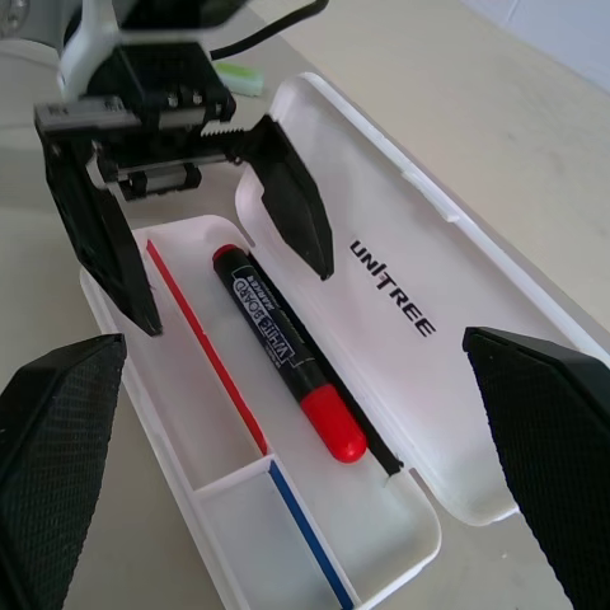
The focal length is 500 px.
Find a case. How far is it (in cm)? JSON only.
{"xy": [296, 528], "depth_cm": 20.6}
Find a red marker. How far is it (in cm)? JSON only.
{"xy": [338, 431], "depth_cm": 22.1}
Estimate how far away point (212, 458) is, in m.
0.22
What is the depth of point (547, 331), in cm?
17.4
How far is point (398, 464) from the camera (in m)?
0.22
